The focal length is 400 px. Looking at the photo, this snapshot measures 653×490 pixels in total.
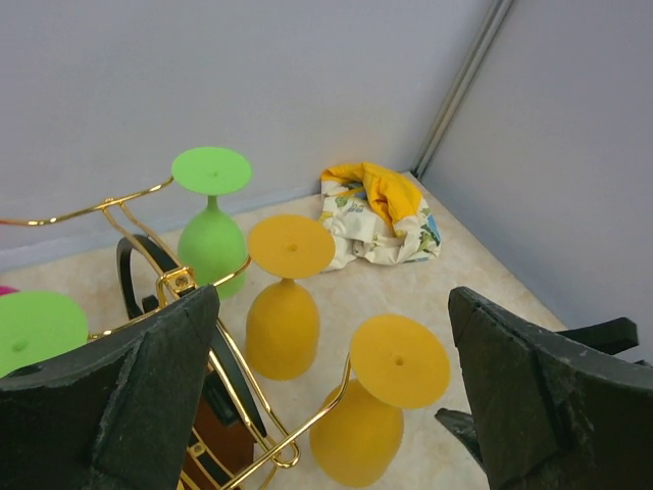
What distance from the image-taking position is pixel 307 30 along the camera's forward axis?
22.51 inches

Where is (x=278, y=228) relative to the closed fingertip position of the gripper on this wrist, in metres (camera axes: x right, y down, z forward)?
(-0.048, -0.034, 0.198)

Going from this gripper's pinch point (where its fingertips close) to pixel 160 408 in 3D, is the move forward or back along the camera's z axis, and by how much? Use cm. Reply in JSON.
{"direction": "back", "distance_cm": 4.8}

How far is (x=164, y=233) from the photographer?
0.660 metres

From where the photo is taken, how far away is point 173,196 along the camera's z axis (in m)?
0.653

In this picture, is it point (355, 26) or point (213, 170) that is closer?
point (213, 170)

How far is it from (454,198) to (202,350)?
34.96 inches

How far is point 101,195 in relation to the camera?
0.582 meters

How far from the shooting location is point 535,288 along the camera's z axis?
31.54 inches

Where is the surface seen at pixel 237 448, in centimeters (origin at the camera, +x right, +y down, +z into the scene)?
(-10.9, 23.4, 45.7)

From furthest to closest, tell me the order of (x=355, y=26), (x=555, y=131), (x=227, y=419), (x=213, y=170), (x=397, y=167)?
(x=397, y=167) → (x=555, y=131) → (x=355, y=26) → (x=213, y=170) → (x=227, y=419)

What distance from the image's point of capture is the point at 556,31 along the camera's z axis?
0.676 metres

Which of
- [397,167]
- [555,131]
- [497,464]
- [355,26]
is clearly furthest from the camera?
[397,167]

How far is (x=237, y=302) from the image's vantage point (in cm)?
60.4

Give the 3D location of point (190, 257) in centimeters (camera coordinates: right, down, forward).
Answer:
(-15.9, 1.4, 44.7)

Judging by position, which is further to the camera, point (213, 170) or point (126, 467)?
point (213, 170)

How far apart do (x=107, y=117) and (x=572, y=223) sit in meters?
0.782

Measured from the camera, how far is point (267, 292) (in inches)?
15.38

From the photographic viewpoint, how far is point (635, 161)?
0.636 m

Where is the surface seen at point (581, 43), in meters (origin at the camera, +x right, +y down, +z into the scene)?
(0.414, -0.336, 0.654)

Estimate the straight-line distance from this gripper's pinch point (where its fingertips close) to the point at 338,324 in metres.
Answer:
0.485

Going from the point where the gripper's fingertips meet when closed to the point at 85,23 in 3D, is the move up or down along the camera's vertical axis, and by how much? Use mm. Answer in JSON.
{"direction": "up", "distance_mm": 256}

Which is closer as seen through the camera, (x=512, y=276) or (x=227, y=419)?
(x=227, y=419)

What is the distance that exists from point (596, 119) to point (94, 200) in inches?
31.99

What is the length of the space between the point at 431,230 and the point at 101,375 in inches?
28.64

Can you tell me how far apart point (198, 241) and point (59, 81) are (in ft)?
0.806

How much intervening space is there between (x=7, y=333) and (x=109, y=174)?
37.7 cm
